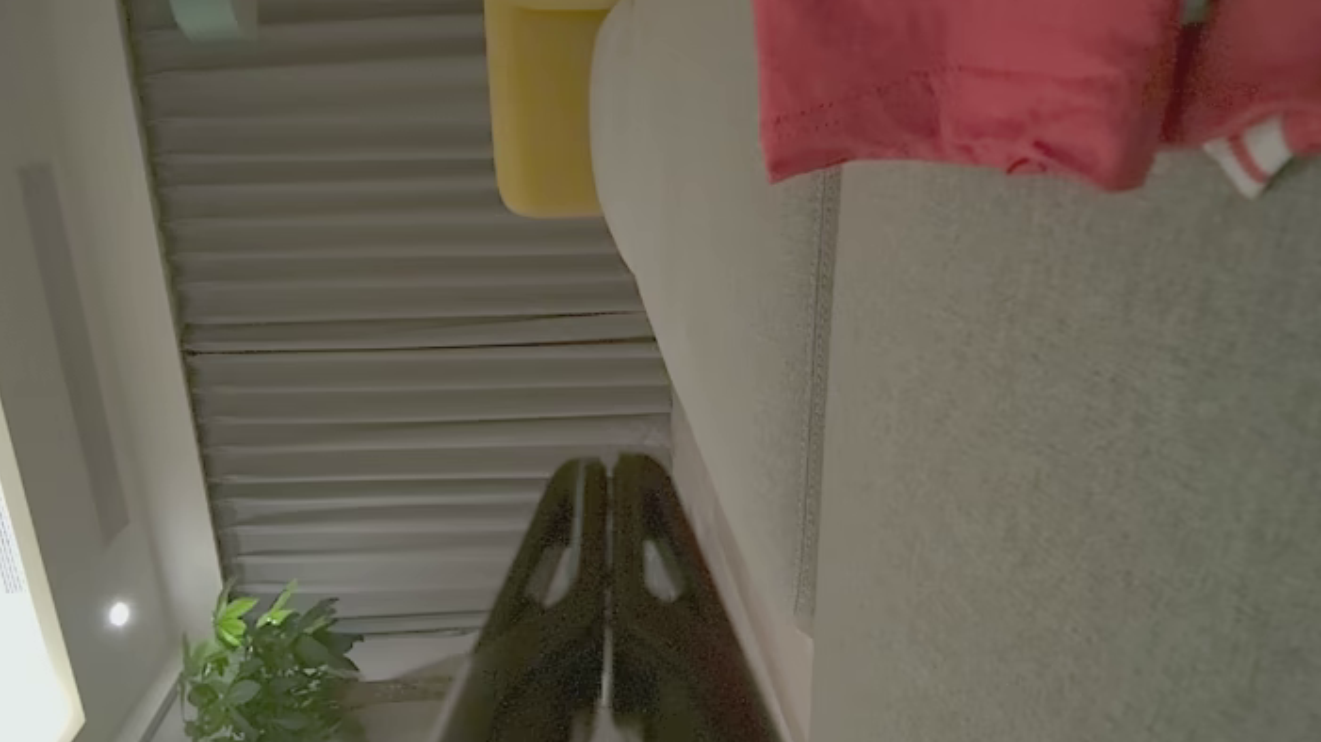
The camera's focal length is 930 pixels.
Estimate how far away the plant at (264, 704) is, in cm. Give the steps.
Physical size ~ 58.3 cm
Edges: (185, 716), (349, 692)
Size in pixels = sqrt((349 - 185)**2 + (716 - 692)**2) = 166 px
Depth = focal length * physical size / size in pixels = 930 * 58.3 / 166 = 326.6 cm
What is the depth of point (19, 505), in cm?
312.5
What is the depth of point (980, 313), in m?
0.236
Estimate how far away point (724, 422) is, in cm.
73.3
